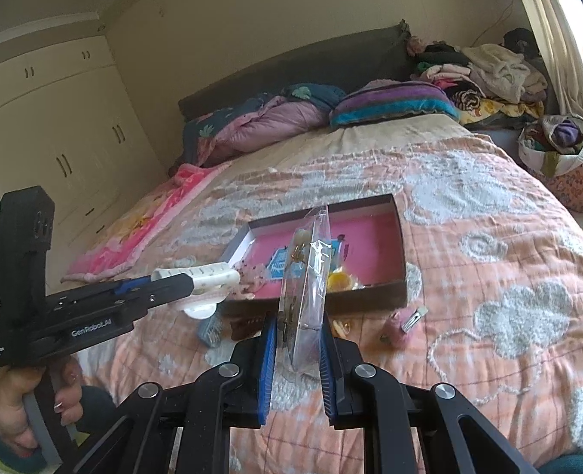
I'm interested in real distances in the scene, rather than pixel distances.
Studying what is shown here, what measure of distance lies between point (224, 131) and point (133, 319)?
1.421 m

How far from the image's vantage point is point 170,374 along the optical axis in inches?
12.47

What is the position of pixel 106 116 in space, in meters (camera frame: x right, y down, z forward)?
(-1.999, -1.344, 2.126)

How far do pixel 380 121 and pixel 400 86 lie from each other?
0.756ft

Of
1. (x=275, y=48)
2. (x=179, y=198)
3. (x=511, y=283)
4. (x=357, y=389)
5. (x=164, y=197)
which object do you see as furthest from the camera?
(x=275, y=48)

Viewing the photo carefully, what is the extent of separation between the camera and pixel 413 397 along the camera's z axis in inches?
2.46

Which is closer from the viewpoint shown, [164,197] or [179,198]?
[179,198]

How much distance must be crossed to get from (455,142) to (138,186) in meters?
2.917

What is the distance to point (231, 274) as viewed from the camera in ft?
0.737

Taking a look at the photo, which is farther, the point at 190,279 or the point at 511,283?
the point at 511,283

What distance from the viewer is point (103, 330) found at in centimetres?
11.2

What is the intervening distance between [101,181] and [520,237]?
9.683ft

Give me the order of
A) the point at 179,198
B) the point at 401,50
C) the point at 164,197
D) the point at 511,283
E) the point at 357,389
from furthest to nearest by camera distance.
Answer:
the point at 401,50
the point at 164,197
the point at 179,198
the point at 511,283
the point at 357,389

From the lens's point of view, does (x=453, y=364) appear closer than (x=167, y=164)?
Yes

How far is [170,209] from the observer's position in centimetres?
97.4

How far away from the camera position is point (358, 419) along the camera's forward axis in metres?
0.059

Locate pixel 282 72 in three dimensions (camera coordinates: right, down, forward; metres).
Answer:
(-0.079, -1.366, 1.880)

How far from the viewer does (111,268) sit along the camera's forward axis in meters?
0.739

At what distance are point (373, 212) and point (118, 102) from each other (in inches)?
124.31

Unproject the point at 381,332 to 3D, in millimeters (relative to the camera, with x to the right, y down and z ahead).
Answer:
(101, 107, 271)

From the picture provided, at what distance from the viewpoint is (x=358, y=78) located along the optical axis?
171.9cm

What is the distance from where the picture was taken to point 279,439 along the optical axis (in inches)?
8.10

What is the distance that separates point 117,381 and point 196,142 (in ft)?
4.598
